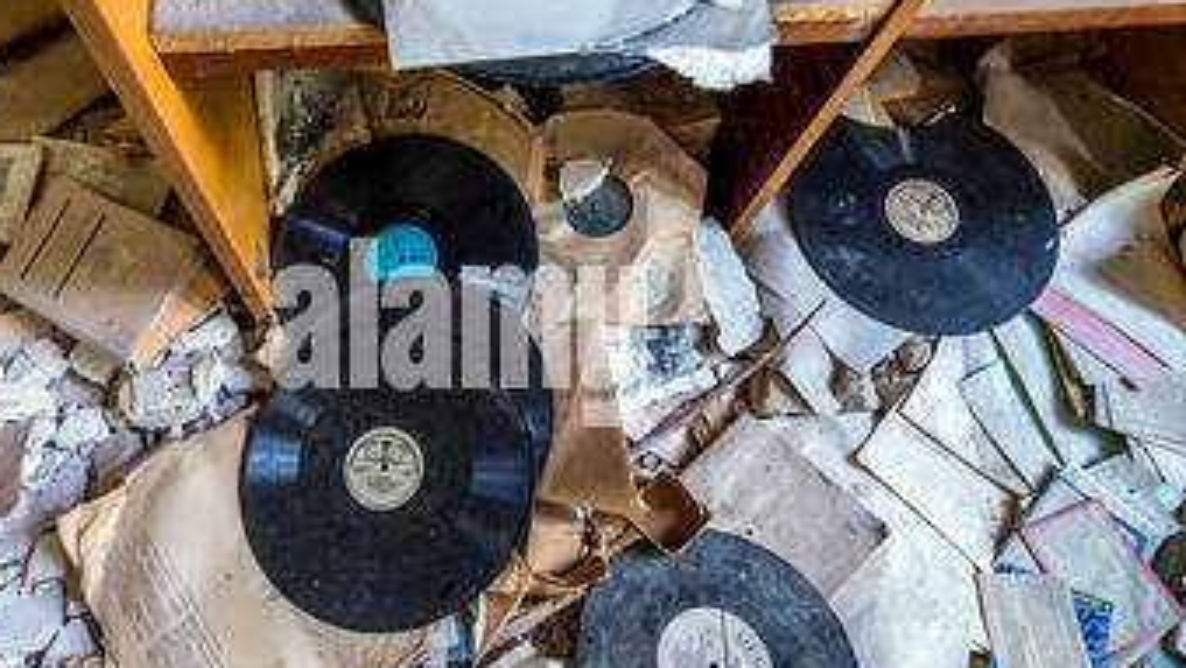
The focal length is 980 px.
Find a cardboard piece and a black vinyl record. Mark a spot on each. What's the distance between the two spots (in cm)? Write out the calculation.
Cardboard piece: pixel (204, 620), depth ≈ 82.7 cm
Black vinyl record: pixel (397, 470), depth ≈ 85.6 cm
Offset in the image plane ≈ 20.2 cm
Depth offset = 85.6 - 82.7 = 2.9 cm
Distance = sqrt(offset in the image plane^2 + depth offset^2) = sqrt(20.2^2 + 2.9^2) = 20.4 cm
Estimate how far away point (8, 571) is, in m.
0.856
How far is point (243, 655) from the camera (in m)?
0.819
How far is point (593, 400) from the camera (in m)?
0.904
